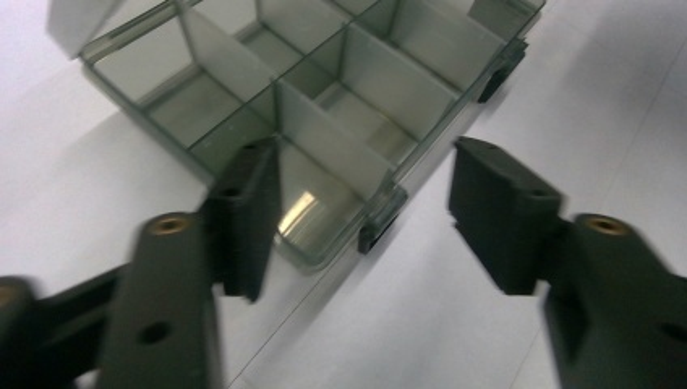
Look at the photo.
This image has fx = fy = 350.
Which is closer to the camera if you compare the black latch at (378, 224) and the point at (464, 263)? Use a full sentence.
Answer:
Depth-wise, of the black latch at (378, 224) and the point at (464, 263), the nearer is the black latch at (378, 224).
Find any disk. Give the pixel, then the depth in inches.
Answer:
I don't see any disk in this image.
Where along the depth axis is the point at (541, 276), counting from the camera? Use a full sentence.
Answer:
The point at (541, 276) appears at a camera distance of 3.2 inches.
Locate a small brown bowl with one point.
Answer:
There isn't a small brown bowl in this view.
